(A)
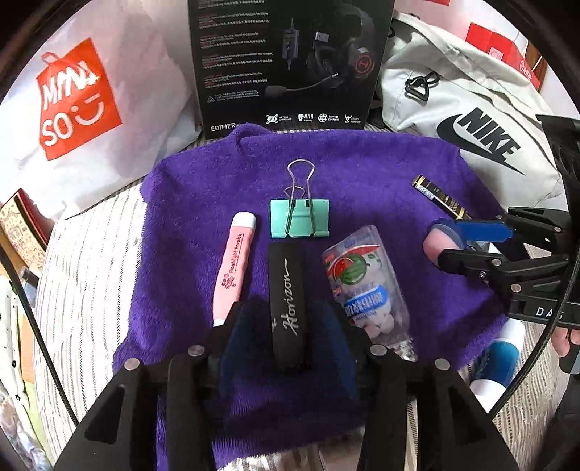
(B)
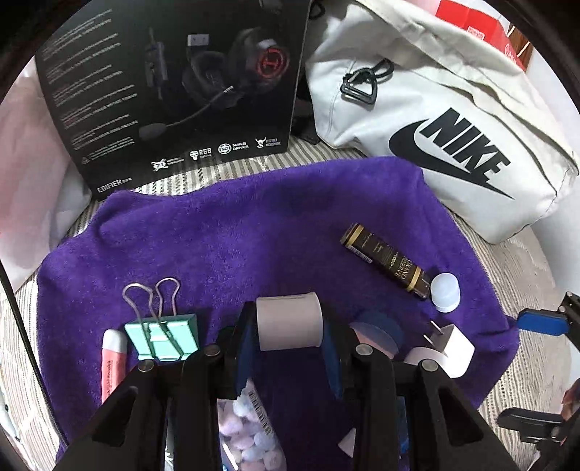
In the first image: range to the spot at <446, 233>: 14.6cm.
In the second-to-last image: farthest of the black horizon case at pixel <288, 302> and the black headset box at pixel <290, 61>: The black headset box.
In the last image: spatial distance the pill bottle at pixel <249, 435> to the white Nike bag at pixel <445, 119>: 26.4cm.
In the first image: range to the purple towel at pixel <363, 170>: 20.3cm.
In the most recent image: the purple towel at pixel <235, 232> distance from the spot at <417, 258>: 14.7cm.
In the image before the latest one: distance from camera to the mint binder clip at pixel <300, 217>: 15.4cm.
